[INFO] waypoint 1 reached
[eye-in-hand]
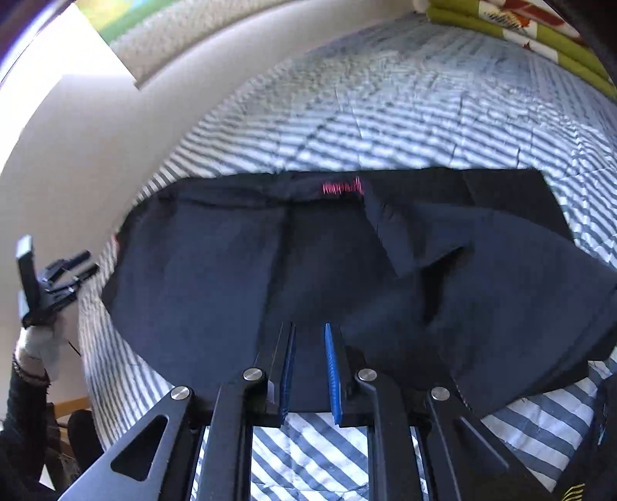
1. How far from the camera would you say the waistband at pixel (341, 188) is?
7.6 in.
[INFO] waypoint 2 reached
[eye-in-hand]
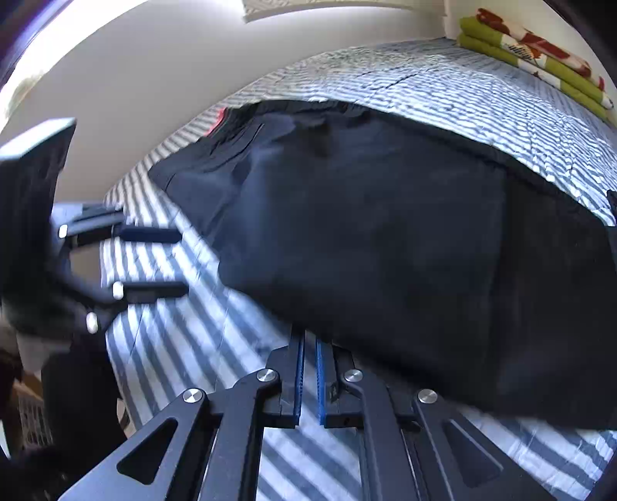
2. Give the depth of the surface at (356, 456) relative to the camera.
3.9 in.
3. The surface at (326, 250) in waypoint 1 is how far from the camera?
7.2 in.
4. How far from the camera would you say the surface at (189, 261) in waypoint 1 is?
9.3 in.
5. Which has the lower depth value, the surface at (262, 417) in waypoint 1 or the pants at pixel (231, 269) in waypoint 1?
The surface at (262, 417) in waypoint 1.
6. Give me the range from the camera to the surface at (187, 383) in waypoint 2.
5.7 in.
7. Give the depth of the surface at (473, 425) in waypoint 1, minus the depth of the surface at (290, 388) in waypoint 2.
-1.1 in.
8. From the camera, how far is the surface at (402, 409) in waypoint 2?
2.4 in.
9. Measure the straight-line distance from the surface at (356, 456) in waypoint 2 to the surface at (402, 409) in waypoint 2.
2.9 in.
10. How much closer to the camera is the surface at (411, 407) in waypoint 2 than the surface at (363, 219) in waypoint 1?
4.8 in.
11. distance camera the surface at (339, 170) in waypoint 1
9.1 in.
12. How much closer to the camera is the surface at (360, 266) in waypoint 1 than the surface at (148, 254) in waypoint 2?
2.4 in.
